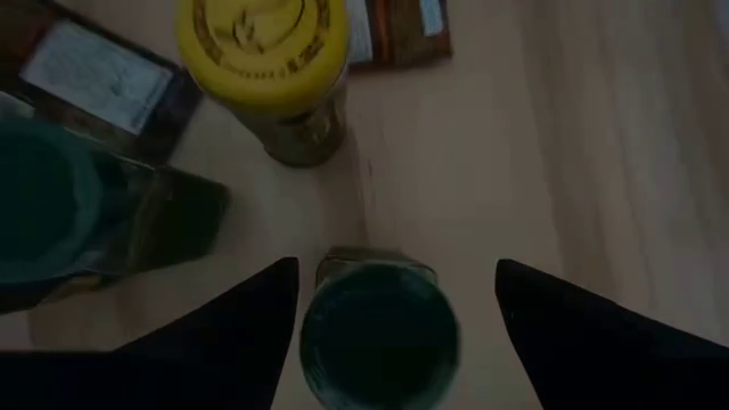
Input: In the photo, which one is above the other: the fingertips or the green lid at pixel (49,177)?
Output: the green lid at pixel (49,177)
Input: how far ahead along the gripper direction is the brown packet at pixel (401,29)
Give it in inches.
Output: 5.1
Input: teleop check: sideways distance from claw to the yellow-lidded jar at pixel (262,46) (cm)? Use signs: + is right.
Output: -4.0
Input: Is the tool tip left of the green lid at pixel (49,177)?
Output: no
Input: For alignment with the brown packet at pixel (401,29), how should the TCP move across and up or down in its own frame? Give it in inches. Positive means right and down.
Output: 0.3, -3.0
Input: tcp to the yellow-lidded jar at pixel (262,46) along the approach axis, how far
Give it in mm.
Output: 15
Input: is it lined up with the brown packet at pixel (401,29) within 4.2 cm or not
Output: no
